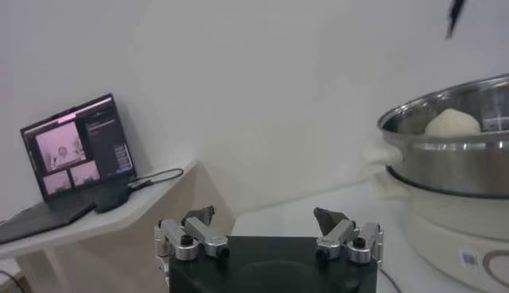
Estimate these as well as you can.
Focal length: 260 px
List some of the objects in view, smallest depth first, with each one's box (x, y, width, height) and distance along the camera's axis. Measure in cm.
metal steamer pot: [378, 74, 131, 125], 27.5 cm
white steamed bun: [425, 108, 55, 30], 41.7 cm
black laptop: [0, 94, 136, 150], 77.4 cm

